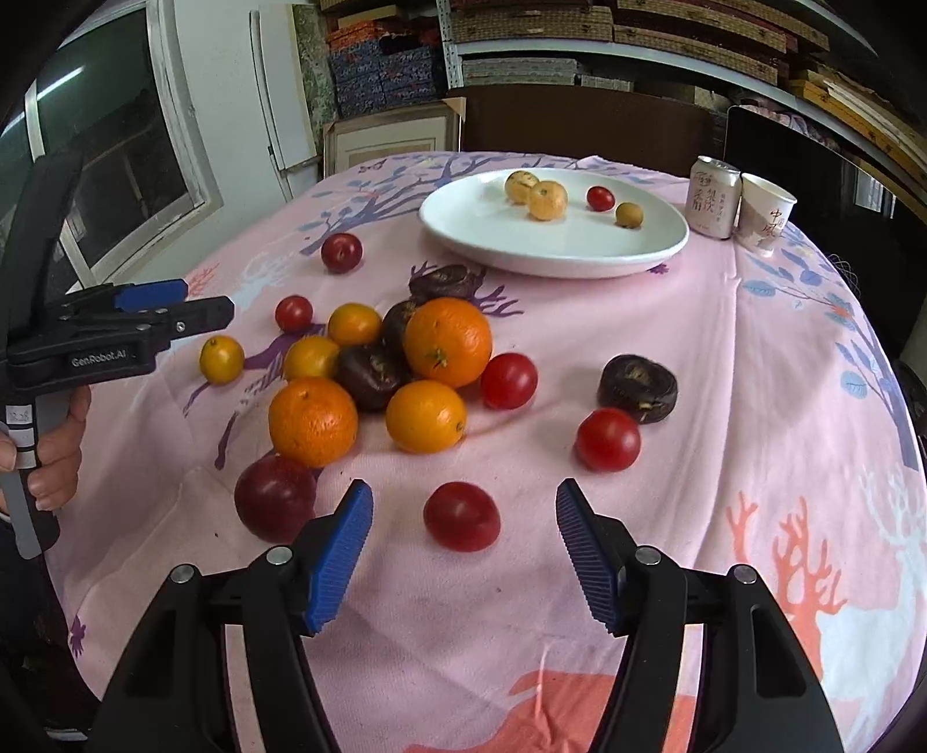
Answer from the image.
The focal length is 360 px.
Operator: Out of the cherry tomato near column 462, row 516 and the paper cup, which one is the farther away?
Robot: The paper cup is the more distant one.
Operator: How far should the jaws open to grab the red tomato near column 510, row 377?
Robot: I'd put it at 2.9 centimetres.
Operator: Tell me the distance from the viewpoint to the white plate.
Robot: 34.2 centimetres.
